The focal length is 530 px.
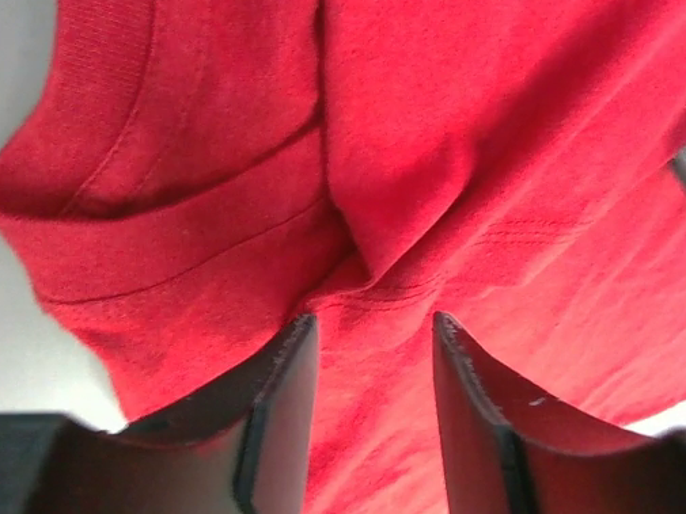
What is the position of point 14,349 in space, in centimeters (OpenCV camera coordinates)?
(-7.9, 2.2, 13.1)

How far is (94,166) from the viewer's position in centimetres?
11.2

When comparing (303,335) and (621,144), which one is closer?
(303,335)

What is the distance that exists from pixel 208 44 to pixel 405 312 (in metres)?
0.093

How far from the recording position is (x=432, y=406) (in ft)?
0.738

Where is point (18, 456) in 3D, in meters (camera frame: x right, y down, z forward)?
(-0.020, 0.013, 0.034)

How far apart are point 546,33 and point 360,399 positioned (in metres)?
0.138

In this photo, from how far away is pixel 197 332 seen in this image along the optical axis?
14.4 centimetres

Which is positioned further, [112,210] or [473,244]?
[473,244]

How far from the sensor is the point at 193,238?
128mm

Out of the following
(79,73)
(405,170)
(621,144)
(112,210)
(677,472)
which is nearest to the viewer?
(677,472)

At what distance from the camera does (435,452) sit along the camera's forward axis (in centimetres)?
24.7

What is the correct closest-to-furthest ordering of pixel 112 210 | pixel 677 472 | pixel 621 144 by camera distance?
pixel 677 472
pixel 112 210
pixel 621 144

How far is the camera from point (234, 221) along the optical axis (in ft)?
0.437

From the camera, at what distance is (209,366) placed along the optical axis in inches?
6.00

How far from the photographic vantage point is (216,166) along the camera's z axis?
125 millimetres

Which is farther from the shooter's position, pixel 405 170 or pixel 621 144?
pixel 621 144

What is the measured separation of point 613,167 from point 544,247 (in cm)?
3.7

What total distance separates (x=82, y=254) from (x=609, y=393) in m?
0.307

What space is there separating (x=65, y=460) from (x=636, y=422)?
41.0cm

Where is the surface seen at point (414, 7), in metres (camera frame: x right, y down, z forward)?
(0.017, -0.060, 0.125)

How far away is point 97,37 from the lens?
0.095 meters

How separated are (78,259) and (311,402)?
2.45 inches
